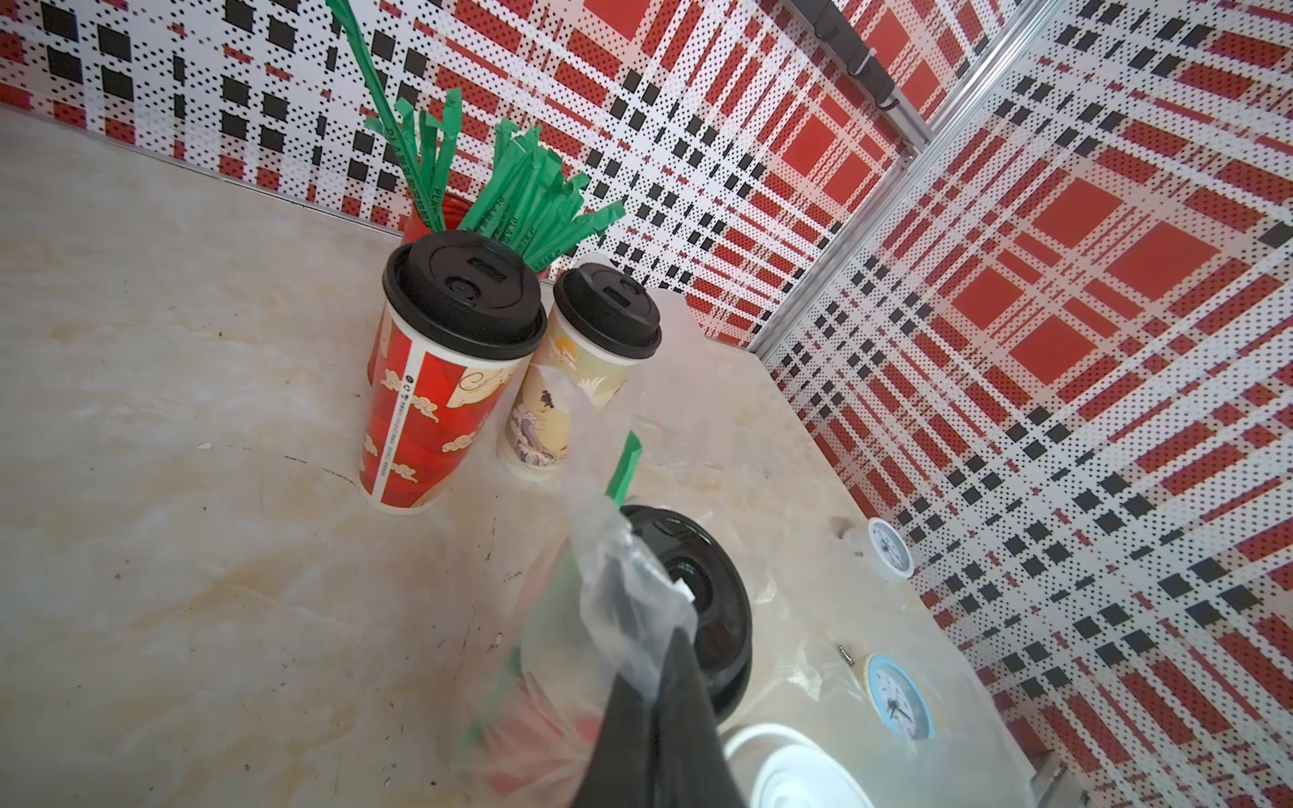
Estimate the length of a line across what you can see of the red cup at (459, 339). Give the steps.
Physical size ~ 16.7 cm
Opposite edges: (440, 489), (473, 232)
Size in the image = sqrt((473 - 440)**2 + (489 - 232)**2) = 259 px
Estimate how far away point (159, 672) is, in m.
0.216
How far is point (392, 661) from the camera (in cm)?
26.8
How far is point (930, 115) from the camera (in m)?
0.758
